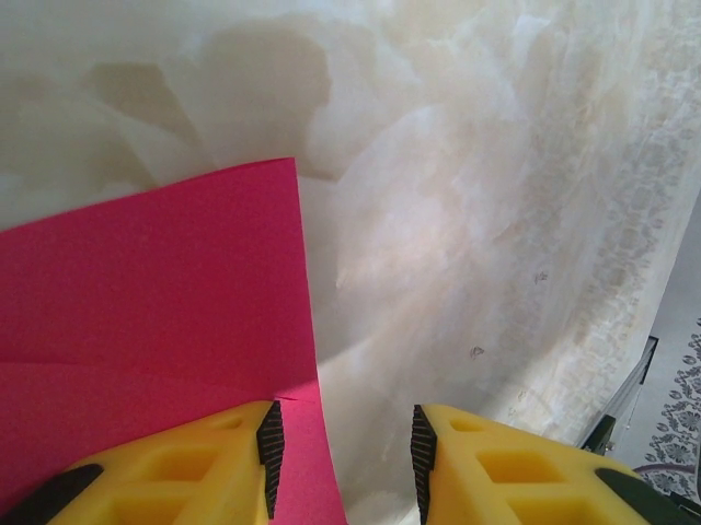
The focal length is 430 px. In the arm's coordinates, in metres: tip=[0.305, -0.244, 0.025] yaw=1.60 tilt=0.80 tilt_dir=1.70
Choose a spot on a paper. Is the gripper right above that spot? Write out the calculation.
Paper: pixel (154, 284)
Where the gripper would land: (315, 401)
Gap right in the picture ≈ -0.031 m
Gap up in the picture ≈ 0.039 m
Picture right, in the arm's axes = (cos(yaw), sin(yaw)) = (cos(1.60), sin(1.60)) = (-0.029, 1.000)
Picture up, in the arm's axes = (-sin(yaw), cos(yaw)) = (-1.000, -0.029)
Move = gap right × picture right + gap up × picture up = -0.031 × (-0.029, 1.000) + 0.039 × (-1.000, -0.029) = (-0.038, -0.032) m
Target = tip + move = (0.305, -0.244) + (-0.038, -0.032) = (0.267, -0.276) m
Distance to move = √((-0.038)² + (-0.032)²) = 0.050 m
Lined up (within 0.02 m)? 0.050 ≥ 0.02, so no
